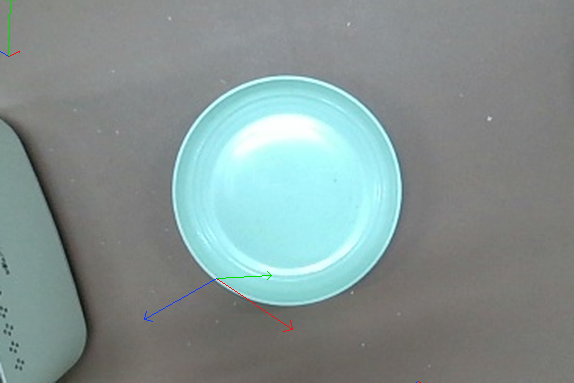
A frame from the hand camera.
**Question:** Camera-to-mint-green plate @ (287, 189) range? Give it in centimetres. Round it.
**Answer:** 54

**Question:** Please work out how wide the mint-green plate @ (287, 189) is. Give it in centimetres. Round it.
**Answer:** 20

